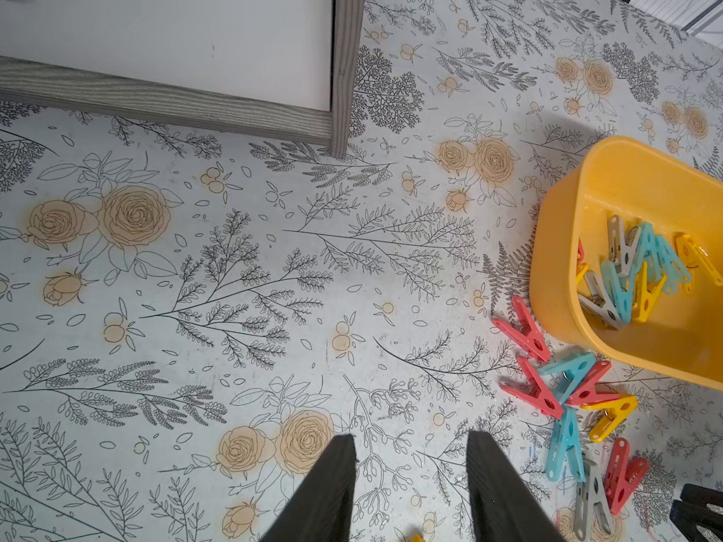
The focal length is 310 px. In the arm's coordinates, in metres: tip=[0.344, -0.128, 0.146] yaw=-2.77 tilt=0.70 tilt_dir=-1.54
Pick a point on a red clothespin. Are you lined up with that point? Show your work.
Red clothespin: at (623, 478)
Going straight down, the gripper lands at: (356, 379)
Error right in the picture ≈ 0.228 m
Error up in the picture ≈ -0.085 m
Picture right, in the arm's axes = (cos(yaw), sin(yaw)) = (cos(-2.77), sin(-2.77)) = (-0.932, -0.363)
Picture up, in the arm's axes = (-sin(yaw), cos(yaw)) = (0.363, -0.932)
Move = error right × picture right + error up × picture up = 0.228 × (-0.932, -0.363) + (-0.085) × (0.363, -0.932) = (-0.243, -0.004) m
Target = tip + move = (0.344, -0.128) + (-0.243, -0.004) = (0.101, -0.132) m
Length of the move = √((-0.243)² + (-0.004)²) = 0.243 m
Lined up (within 0.02 m)? 0.243 ≥ 0.02, so no
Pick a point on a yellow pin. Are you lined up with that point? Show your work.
Yellow pin: at (617, 409)
Going straight down, the gripper lands at: (356, 379)
Error right in the picture ≈ 0.226 m
Error up in the picture ≈ -0.032 m
Picture right, in the arm's axes = (cos(yaw), sin(yaw)) = (cos(-2.77), sin(-2.77)) = (-0.932, -0.363)
Picture up, in the arm's axes = (-sin(yaw), cos(yaw)) = (0.363, -0.932)
Move = error right × picture right + error up × picture up = 0.226 × (-0.932, -0.363) + (-0.032) × (0.363, -0.932) = (-0.222, -0.052) m
Target = tip + move = (0.344, -0.128) + (-0.222, -0.052) = (0.122, -0.180) m
Length of the move = √((-0.222)² + (-0.052)²) = 0.228 m
Lined up (within 0.02 m)? 0.228 ≥ 0.02, so no
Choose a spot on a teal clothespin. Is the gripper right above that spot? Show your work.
Teal clothespin: at (565, 445)
Going straight down, the gripper lands at: (356, 379)
Error right in the picture ≈ 0.169 m
Error up in the picture ≈ -0.054 m
Picture right, in the arm's axes = (cos(yaw), sin(yaw)) = (cos(-2.77), sin(-2.77)) = (-0.932, -0.363)
Picture up, in the arm's axes = (-sin(yaw), cos(yaw)) = (0.363, -0.932)
Move = error right × picture right + error up × picture up = 0.169 × (-0.932, -0.363) + (-0.054) × (0.363, -0.932) = (-0.177, -0.011) m
Target = tip + move = (0.344, -0.128) + (-0.177, -0.011) = (0.167, -0.139) m
Length of the move = √((-0.177)² + (-0.011)²) = 0.177 m
Lined up (within 0.02 m)? 0.177 ≥ 0.02, so no
